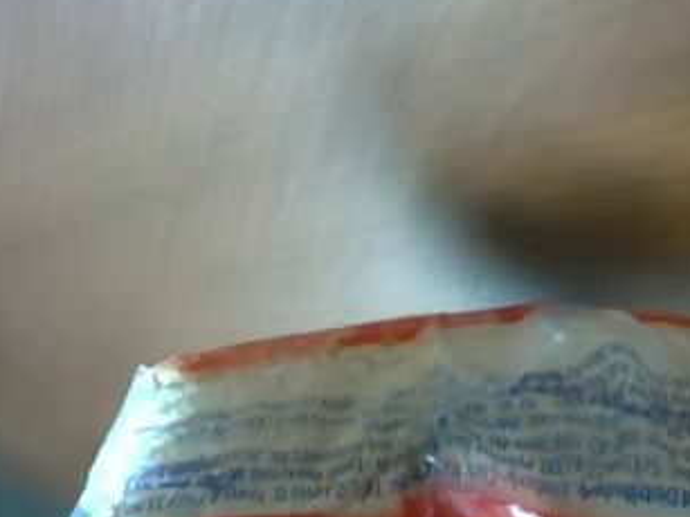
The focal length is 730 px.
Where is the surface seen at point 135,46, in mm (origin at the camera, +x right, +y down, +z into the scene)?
(-27, -29, 107)

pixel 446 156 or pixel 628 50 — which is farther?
pixel 446 156

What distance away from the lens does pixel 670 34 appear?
6.6cm

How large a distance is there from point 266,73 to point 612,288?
54 mm

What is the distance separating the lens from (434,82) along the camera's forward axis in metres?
0.084

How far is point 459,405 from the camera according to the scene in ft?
0.216

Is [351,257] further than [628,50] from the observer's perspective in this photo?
Yes

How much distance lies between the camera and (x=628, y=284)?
0.093 metres

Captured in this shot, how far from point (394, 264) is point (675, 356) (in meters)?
0.056

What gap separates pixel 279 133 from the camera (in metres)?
0.106

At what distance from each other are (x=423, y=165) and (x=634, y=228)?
0.028 metres

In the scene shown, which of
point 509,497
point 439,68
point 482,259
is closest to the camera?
point 509,497

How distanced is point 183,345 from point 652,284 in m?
0.122

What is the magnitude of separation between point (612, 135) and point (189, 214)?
3.14 inches

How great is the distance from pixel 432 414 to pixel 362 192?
4.7cm

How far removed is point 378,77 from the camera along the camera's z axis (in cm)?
8.9

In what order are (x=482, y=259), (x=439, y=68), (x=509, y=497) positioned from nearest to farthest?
(x=509, y=497), (x=439, y=68), (x=482, y=259)

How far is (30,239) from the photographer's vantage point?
177 mm

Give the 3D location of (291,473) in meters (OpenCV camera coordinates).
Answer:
(-0.005, 0.019, 0.066)

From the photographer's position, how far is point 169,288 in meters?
0.162

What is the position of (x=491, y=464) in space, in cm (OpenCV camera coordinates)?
(1.3, 1.8, 6.1)

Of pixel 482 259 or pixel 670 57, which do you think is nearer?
pixel 670 57

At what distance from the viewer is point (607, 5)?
0.067 metres
